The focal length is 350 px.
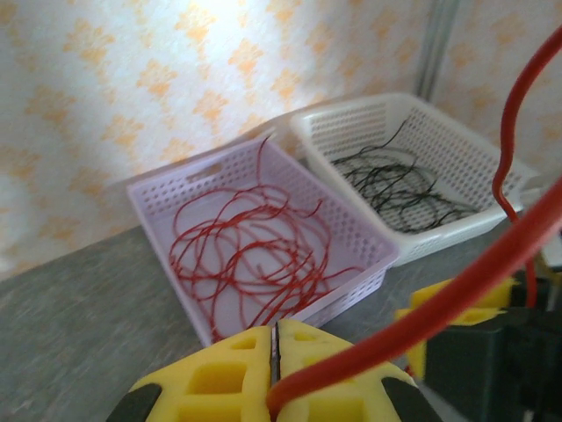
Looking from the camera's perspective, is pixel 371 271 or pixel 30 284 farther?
pixel 30 284

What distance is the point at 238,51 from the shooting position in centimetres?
53.1

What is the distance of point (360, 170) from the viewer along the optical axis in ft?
2.162

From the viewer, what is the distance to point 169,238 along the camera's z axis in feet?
1.831

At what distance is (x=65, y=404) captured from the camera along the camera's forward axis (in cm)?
38.7

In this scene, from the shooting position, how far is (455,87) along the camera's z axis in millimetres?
724

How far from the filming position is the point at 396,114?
27.19 inches

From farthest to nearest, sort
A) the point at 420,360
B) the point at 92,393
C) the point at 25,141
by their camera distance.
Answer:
the point at 25,141 > the point at 92,393 > the point at 420,360

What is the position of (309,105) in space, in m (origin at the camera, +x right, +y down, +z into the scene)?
(0.063, -0.203, 0.663)

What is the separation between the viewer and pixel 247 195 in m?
0.628

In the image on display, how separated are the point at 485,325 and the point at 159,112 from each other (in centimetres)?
50.0

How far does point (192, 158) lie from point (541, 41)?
610 mm

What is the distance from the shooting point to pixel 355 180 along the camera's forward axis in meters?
0.640

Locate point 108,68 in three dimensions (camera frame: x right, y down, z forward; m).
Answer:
(-0.224, -0.191, 0.455)

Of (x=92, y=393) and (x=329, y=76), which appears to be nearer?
(x=92, y=393)

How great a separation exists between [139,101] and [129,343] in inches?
13.15

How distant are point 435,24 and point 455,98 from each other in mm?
154

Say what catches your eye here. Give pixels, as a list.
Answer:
- red cable [457, 285]
